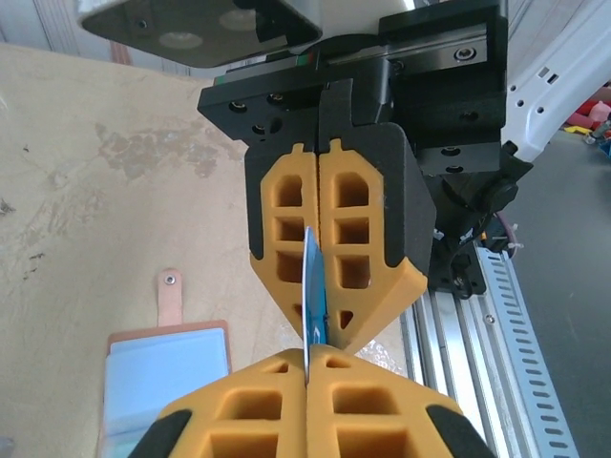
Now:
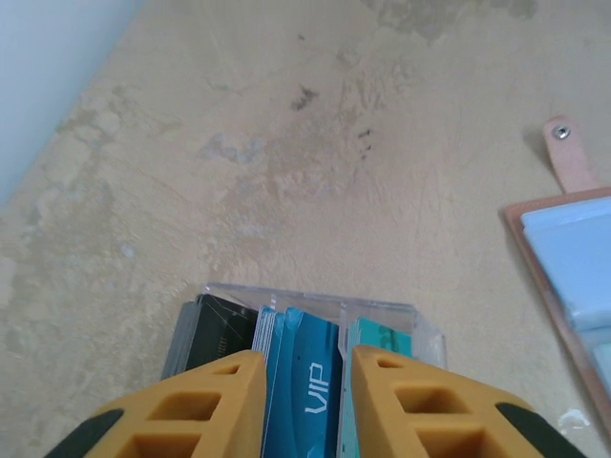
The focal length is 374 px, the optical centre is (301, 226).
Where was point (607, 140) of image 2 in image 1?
[203, 287]
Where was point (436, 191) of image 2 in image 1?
[70, 315]
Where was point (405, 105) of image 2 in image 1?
[82, 235]
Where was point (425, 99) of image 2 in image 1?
[100, 232]
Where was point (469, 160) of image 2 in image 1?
[106, 291]
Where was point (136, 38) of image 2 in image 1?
out of view
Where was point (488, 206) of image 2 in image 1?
[102, 332]
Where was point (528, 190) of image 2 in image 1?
[136, 321]
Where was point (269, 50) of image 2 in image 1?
out of view
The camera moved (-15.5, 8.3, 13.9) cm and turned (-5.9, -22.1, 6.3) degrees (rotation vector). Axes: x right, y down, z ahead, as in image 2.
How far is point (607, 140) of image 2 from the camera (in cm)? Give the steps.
Match in image 1: (203, 287)
Lens distortion: small
With the camera's turn undone = (203, 287) rotated by (5.9, 22.1, -6.3) degrees = (355, 249)
Shift in x = 355 - 607 = -252 px
Pixels from centre = 355 - 301 = 54 px
Depth = (focal length * move right - pixels from centre * move ahead) / shift = (374 * (-15.5) - 54 * 13.9) / (-252) = (-5797 - 750.6) / (-252) = -6547.6 / (-252) = 26.0 cm
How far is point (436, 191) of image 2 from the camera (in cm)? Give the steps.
Match in image 1: (70, 315)
Lens distortion: small
With the camera's turn undone = (70, 315) rotated by (5.9, 22.1, -6.3) degrees = (247, 280)
Shift in x = 247 - 436 = -189 px
Pixels from centre = 247 - 301 = -54 px
Depth = (focal length * move right - pixels from centre * move ahead) / shift = (374 * (-15.5) - (-54) * 13.9) / (-189) = (-5797 - (-750.6)) / (-189) = -5046.4 / (-189) = 26.7 cm
